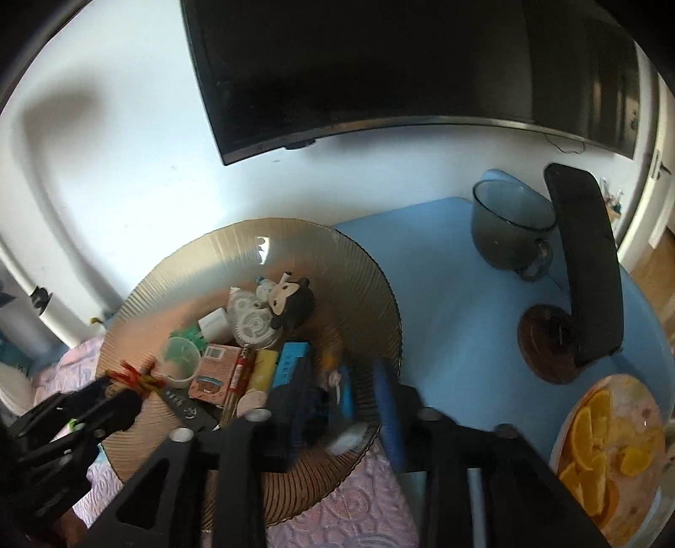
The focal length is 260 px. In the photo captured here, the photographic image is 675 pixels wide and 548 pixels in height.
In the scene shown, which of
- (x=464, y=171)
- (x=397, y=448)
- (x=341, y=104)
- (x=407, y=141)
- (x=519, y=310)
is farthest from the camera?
(x=464, y=171)

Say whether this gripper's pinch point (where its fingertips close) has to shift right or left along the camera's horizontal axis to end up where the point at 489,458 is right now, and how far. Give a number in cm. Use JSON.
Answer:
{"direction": "right", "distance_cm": 4.4}

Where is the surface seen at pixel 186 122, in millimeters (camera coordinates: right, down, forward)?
(-166, -190, 199)

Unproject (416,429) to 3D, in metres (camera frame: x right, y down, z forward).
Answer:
(0.025, 0.044, 0.076)

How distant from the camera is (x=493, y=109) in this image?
0.180 meters

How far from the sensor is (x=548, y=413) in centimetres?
15.8

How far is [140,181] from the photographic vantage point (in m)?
0.221

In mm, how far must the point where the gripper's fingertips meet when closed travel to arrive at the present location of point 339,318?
89

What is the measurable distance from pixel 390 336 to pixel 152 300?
0.246 m

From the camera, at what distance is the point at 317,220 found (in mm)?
350

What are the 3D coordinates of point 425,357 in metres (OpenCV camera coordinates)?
(0.077, 0.054, 0.220)

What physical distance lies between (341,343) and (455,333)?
4.40 inches

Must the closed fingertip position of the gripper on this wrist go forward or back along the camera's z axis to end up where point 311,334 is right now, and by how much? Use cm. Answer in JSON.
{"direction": "forward", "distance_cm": 9.8}

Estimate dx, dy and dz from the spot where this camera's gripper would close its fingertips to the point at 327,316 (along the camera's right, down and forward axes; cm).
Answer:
(-1.2, -2.0, 9.7)

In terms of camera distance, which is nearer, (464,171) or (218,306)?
(218,306)

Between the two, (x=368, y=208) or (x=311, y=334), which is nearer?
(x=311, y=334)

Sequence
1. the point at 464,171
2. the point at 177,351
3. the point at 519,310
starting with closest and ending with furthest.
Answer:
the point at 177,351 < the point at 519,310 < the point at 464,171

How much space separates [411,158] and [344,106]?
0.603 ft

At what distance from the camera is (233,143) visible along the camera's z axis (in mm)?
162

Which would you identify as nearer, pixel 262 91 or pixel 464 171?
pixel 262 91

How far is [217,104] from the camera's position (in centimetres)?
13.6

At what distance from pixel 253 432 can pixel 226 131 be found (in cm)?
19.5

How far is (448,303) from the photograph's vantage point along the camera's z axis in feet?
0.833

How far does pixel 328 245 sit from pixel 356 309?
0.064m

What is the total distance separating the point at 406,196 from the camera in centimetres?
36.1

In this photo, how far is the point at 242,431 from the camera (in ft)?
0.228

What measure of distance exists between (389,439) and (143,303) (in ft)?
0.892
